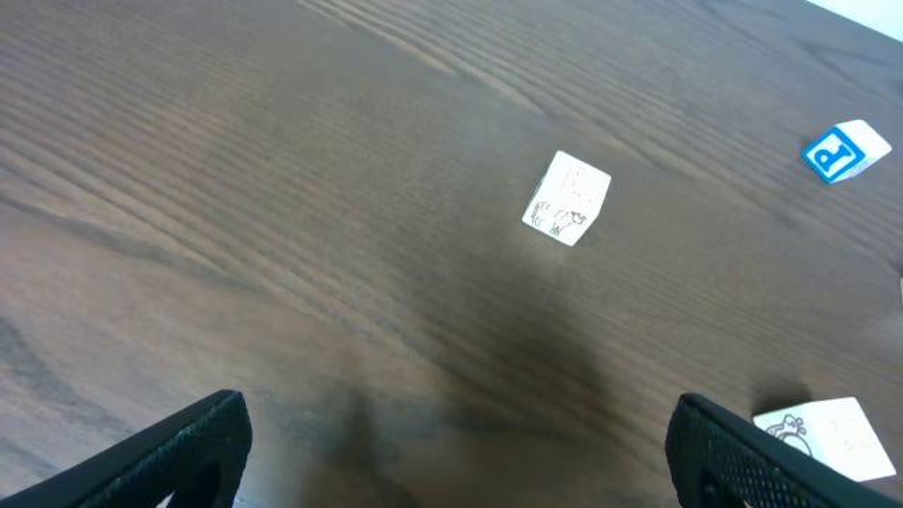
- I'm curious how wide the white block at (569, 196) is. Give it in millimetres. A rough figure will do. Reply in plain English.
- My estimate is 31 millimetres.
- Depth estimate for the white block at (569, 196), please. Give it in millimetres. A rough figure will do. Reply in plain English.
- Looks like 218 millimetres.
